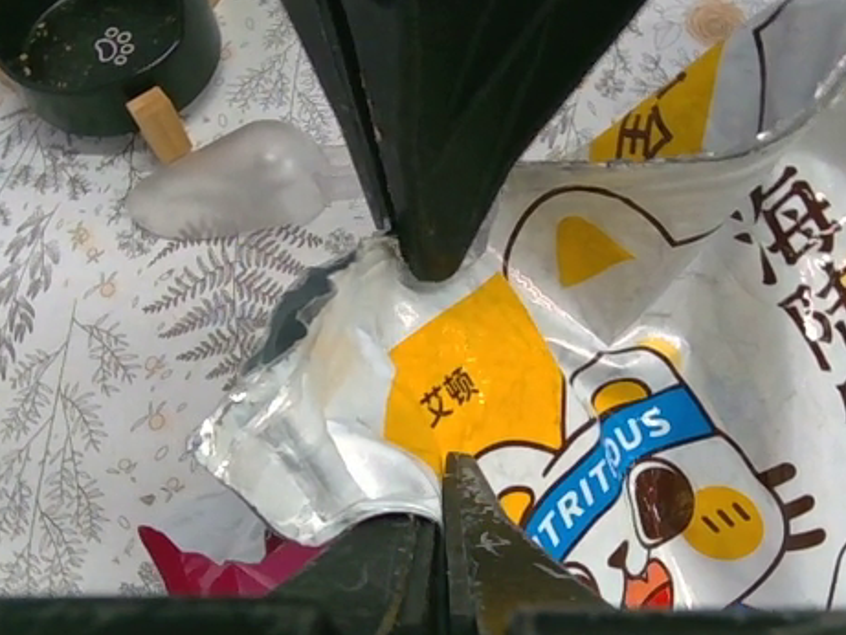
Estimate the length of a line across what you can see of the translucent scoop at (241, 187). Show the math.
Real size ≈ 5.5 cm
Edges: (233, 130), (248, 230)
Apparent size = √((248 − 233)² + (230 − 130)²) = 101 px
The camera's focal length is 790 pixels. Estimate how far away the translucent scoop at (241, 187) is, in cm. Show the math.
Distance from the camera = focal length × real size ÷ apparent size = 790 × 5.5 ÷ 101 = 43.0 cm
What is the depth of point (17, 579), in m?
0.381
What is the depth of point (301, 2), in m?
0.136
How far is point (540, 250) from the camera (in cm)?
19.4
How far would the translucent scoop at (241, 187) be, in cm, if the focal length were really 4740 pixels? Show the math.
Distance from the camera = focal length × real size ÷ apparent size = 4740 × 5.5 ÷ 101 = 258.1 cm
